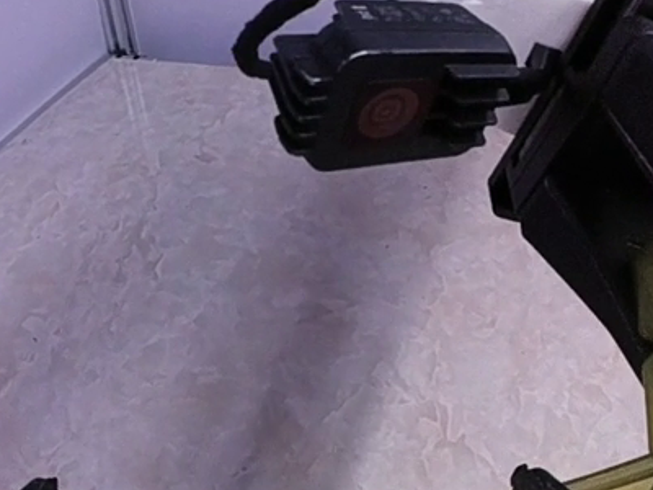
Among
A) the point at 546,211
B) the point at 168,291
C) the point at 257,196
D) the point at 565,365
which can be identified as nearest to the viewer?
the point at 546,211

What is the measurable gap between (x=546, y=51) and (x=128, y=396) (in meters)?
0.300

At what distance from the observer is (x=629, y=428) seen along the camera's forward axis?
0.306m

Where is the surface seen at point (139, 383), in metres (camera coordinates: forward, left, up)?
(0.340, 0.115, -0.087)

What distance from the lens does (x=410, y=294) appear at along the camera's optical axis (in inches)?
15.36

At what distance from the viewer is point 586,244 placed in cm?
13.4

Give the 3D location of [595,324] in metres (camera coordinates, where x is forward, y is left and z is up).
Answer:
(0.365, -0.184, -0.055)

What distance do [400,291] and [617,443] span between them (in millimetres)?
177

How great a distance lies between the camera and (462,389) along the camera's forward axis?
334mm

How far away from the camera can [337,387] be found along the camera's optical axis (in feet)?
1.110

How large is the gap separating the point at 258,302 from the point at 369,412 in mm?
111

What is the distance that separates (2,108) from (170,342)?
411 mm

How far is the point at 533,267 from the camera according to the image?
15.96 inches

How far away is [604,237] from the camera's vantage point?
13.0 cm

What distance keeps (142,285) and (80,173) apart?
171 millimetres

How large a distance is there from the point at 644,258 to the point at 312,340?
0.870 feet

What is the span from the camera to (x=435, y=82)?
0.394 feet

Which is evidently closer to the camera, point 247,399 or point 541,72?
point 541,72

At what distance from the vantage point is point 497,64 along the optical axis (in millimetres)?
122

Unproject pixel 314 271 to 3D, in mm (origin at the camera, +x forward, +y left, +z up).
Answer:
(408, 9, -19)

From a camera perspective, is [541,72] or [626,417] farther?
[626,417]

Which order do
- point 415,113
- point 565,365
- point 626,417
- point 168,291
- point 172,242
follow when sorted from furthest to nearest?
point 172,242
point 168,291
point 565,365
point 626,417
point 415,113

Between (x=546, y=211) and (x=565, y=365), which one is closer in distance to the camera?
(x=546, y=211)
